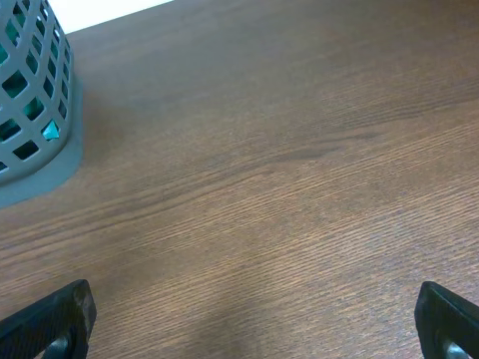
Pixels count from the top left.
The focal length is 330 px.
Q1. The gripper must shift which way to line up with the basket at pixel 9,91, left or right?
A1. left

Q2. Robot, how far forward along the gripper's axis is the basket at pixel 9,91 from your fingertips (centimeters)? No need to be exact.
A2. 17

